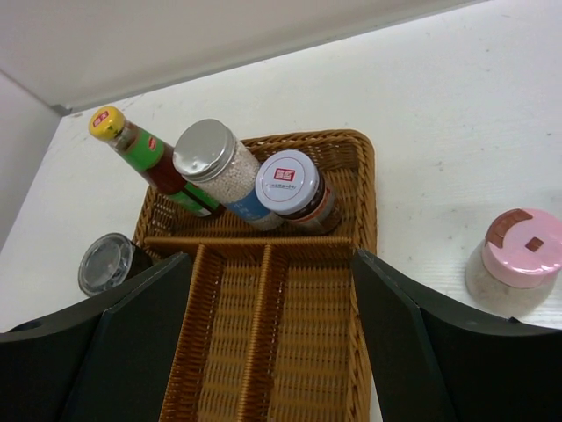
The pink-capped bottle @ (x=514, y=267) sideways from the fingers: how far?
a: 6 inches to the left b: 6 inches to the right
Answer:
b
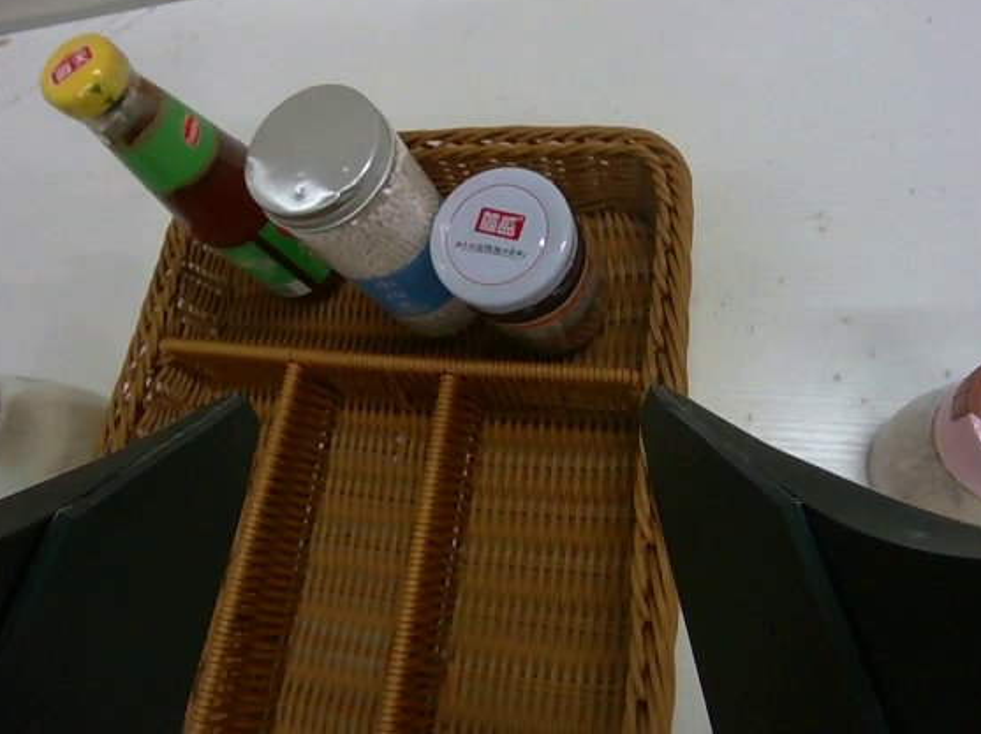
The bottle @ (x=182, y=157) sideways from the fingers: how far?
a: 5 inches to the right b: 5 inches to the left
Answer:
b
